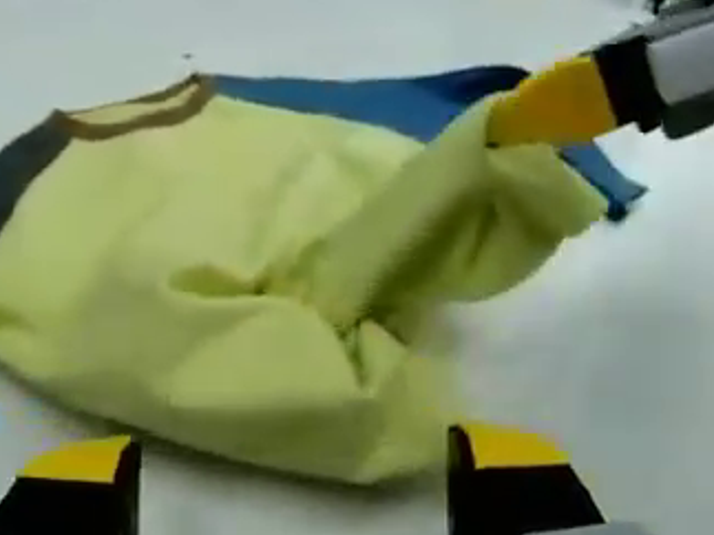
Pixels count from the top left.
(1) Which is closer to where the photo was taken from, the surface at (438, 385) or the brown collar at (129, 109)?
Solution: the surface at (438, 385)
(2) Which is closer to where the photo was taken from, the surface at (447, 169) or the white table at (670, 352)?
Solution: the surface at (447, 169)
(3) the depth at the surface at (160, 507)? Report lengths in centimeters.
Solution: 14.4 cm.
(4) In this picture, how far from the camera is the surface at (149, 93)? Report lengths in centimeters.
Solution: Looks like 33.6 cm.
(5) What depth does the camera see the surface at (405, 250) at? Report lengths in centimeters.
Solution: Around 17.1 cm.
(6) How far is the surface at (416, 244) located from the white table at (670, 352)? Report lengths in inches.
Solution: My estimate is 7.6 in.
